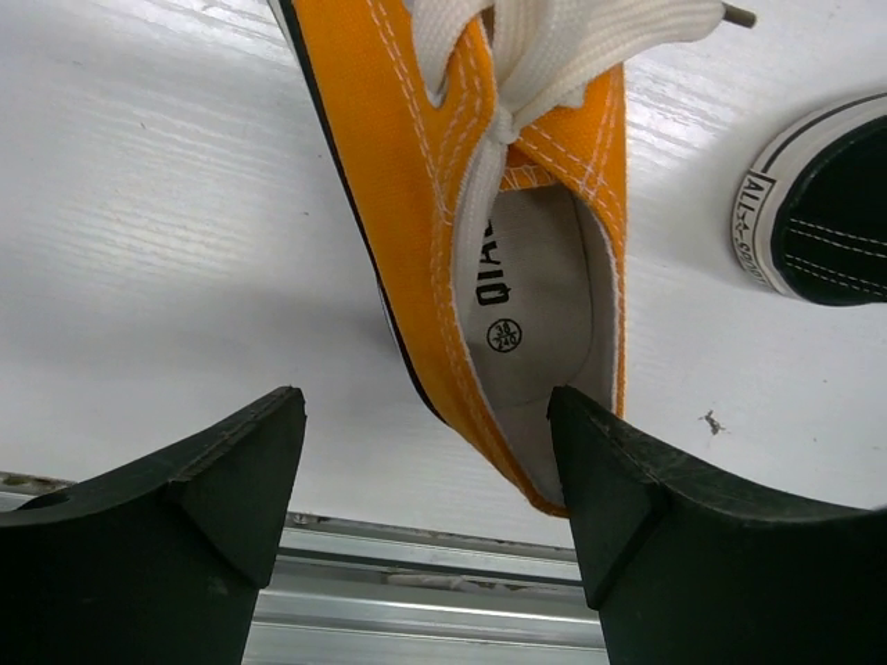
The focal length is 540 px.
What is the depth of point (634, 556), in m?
0.088
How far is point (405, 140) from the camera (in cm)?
10.5
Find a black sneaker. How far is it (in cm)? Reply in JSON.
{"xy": [811, 200], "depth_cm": 15.6}
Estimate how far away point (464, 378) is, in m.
0.118
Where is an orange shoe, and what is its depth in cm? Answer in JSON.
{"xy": [478, 146], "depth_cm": 9.5}
